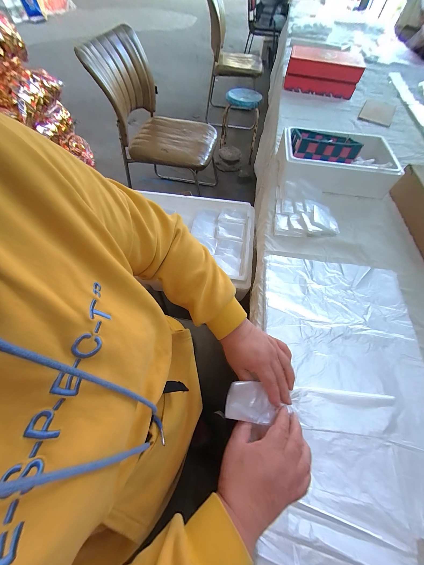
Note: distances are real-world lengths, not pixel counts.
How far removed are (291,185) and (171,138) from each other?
0.819m

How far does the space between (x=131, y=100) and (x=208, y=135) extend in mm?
416

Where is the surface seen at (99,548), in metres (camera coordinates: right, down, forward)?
(-0.153, 0.361, 0.272)

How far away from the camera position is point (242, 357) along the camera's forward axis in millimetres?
343

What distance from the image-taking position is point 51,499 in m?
0.145

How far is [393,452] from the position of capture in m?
0.317

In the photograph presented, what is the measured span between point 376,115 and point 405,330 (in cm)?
98.5

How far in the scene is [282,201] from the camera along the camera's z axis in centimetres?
57.6

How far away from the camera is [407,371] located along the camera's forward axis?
373mm

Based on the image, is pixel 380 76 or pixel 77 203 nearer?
pixel 77 203

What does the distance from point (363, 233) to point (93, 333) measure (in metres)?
0.645

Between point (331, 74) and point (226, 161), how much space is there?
78.3 cm

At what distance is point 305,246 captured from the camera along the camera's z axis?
1.684ft

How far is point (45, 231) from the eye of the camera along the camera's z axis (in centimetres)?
16.1

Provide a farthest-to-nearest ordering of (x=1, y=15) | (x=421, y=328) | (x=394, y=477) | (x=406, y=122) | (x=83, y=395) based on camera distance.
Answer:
1. (x=1, y=15)
2. (x=406, y=122)
3. (x=421, y=328)
4. (x=394, y=477)
5. (x=83, y=395)

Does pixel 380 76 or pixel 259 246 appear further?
pixel 380 76

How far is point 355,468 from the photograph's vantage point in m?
0.310

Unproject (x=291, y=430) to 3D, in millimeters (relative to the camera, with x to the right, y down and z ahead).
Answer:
(120, 224, 303)

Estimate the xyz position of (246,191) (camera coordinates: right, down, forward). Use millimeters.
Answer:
(246, -645, 1415)

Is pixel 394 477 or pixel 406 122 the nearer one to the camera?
pixel 394 477

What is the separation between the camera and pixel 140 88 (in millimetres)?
1038

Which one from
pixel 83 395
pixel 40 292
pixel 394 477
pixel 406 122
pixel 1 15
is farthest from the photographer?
pixel 1 15

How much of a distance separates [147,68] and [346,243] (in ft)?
4.262
